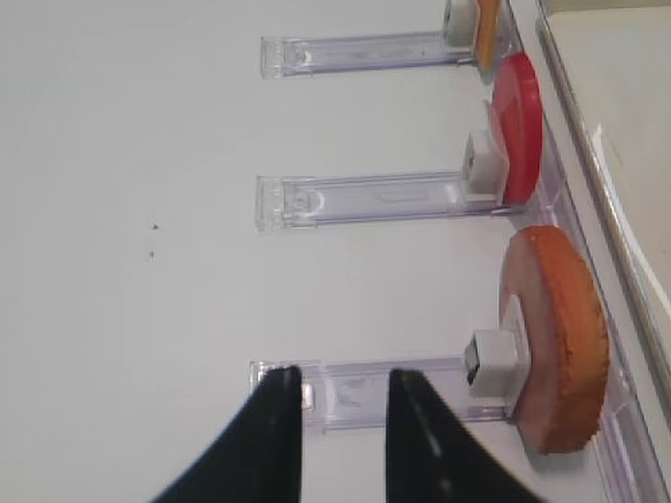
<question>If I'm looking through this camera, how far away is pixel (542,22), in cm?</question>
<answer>48.0 cm</answer>
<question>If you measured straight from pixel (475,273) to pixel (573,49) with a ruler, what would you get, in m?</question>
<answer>0.204 m</answer>
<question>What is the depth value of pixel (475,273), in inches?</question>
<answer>14.6 in</answer>
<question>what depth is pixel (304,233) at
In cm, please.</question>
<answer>40.2 cm</answer>
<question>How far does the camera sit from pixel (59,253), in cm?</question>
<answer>41.0 cm</answer>
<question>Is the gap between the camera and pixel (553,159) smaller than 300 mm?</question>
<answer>nope</answer>
